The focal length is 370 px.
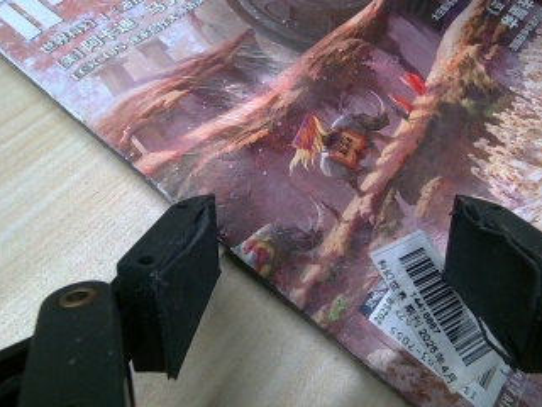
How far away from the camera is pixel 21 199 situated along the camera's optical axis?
4.80 inches

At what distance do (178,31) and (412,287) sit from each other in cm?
13.8

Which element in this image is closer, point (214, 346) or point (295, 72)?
point (214, 346)

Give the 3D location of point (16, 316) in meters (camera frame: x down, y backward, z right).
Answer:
(0.031, -0.106, -0.069)

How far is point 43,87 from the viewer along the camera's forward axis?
0.469ft

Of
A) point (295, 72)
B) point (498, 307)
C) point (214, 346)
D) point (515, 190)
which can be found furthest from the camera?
point (295, 72)

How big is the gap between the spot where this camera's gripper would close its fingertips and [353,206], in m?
0.01

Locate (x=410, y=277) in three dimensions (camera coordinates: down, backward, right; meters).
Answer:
(0.023, -0.112, 0.044)

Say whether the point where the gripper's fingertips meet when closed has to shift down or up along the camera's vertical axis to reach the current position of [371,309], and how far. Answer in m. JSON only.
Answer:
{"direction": "down", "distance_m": 0.024}

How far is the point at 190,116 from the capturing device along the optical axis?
0.455 feet

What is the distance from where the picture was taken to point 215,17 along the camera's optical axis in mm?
164

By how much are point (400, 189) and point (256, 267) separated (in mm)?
57

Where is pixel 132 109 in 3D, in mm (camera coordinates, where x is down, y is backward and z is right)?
(-35, -139, -50)

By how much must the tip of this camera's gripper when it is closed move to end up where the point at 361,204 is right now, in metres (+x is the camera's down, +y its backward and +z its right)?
(-0.007, -0.011, 0.011)

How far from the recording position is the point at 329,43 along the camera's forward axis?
0.16 meters

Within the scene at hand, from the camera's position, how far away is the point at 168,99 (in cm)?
14.2

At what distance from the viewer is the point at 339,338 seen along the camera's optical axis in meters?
0.10

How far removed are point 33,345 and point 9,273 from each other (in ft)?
0.24

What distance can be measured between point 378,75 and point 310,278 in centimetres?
9.1

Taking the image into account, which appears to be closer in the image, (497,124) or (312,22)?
(497,124)

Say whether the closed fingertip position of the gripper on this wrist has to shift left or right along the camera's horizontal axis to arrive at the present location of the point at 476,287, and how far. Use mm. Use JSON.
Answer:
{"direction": "right", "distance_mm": 28}

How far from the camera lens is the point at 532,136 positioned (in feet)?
0.45

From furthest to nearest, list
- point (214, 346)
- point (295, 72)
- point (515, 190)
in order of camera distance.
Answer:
1. point (295, 72)
2. point (515, 190)
3. point (214, 346)

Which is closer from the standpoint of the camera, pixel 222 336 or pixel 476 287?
pixel 476 287

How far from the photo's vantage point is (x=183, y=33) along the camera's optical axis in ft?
0.52

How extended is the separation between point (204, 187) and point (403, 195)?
0.07 m

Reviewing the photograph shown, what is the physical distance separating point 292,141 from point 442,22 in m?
0.10
